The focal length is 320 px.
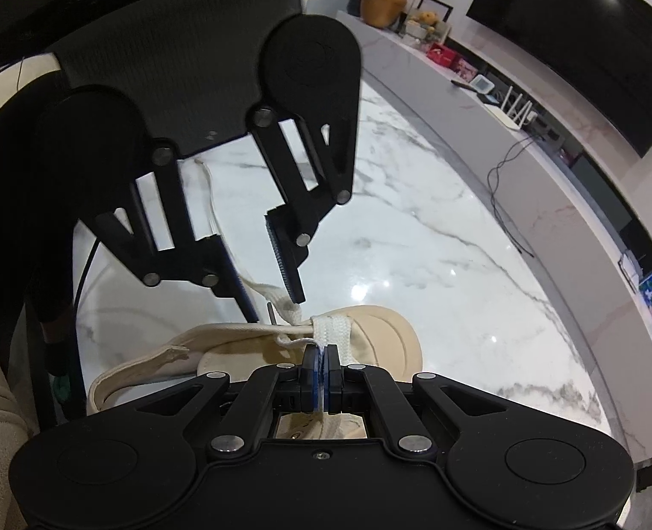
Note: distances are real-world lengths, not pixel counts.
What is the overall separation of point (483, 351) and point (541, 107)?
5.130ft

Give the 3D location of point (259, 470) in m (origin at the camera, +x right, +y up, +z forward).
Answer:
(-0.012, -0.037, 0.048)

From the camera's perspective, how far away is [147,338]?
0.227 meters

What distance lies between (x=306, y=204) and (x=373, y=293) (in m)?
0.197

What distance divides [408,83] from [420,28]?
43.9 cm

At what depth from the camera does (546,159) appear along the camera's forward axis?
1.199 meters

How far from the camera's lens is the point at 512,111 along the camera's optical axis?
1.294 metres

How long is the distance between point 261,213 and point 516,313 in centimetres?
34.9

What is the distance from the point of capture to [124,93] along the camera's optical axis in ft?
0.248

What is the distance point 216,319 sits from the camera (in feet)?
0.841

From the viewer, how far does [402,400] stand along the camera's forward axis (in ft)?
0.256

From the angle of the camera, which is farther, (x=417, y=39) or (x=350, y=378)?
(x=417, y=39)

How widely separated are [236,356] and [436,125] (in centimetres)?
174.8

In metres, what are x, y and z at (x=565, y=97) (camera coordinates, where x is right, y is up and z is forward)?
(1.167, 0.826, 1.065)

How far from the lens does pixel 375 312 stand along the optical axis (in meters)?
0.237

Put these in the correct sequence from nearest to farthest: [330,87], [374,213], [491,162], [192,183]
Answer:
1. [330,87]
2. [192,183]
3. [374,213]
4. [491,162]

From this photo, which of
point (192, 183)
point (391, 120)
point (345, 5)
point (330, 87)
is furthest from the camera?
point (345, 5)

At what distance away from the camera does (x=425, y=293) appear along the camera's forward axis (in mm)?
341

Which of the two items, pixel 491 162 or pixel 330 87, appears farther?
pixel 491 162

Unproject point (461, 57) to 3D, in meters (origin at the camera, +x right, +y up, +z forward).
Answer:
(0.831, 1.279, 1.536)

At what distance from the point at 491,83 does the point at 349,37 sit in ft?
6.022

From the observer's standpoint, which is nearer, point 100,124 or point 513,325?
point 100,124

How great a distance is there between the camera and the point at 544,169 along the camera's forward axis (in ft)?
3.613
